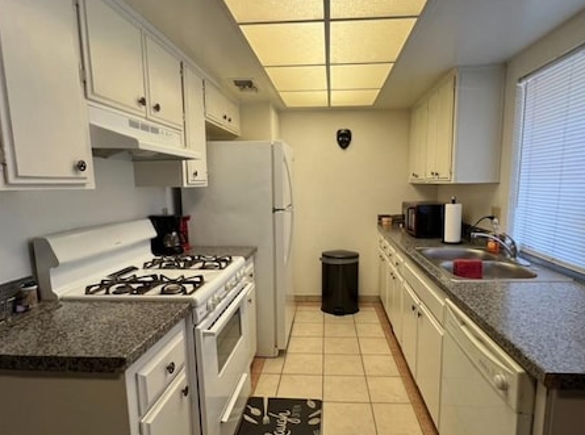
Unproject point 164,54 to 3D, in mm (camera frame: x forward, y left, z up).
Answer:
(2063, 717, 922)

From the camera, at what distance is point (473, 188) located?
2.92 meters

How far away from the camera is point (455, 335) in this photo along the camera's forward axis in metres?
1.45

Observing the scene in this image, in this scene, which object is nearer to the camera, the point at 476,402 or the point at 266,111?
the point at 476,402

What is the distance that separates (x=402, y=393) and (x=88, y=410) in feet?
6.39

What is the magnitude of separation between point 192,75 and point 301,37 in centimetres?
84

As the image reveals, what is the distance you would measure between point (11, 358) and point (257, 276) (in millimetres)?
1869

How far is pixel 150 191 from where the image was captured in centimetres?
253

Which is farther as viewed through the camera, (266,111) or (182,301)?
(266,111)

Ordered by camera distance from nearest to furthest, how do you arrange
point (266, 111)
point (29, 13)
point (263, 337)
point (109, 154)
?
point (29, 13)
point (109, 154)
point (263, 337)
point (266, 111)

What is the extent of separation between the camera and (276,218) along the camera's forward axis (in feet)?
9.21

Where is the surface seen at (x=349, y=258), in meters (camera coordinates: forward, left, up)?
(3.73, -0.63, -0.45)

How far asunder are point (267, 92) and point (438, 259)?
6.78 ft

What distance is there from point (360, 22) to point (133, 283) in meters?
1.76

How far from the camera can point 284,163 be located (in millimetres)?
2857

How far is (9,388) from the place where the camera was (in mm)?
1084

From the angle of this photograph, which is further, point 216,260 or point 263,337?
point 263,337

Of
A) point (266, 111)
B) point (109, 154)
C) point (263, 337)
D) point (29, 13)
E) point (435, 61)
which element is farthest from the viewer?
point (266, 111)

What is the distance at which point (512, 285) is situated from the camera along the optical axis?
1593 millimetres

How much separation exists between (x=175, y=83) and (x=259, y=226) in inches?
46.1

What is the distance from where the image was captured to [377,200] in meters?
4.02

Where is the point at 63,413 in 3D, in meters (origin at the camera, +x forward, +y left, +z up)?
(1.08, 0.70, -0.60)

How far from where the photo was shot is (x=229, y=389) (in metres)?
1.88
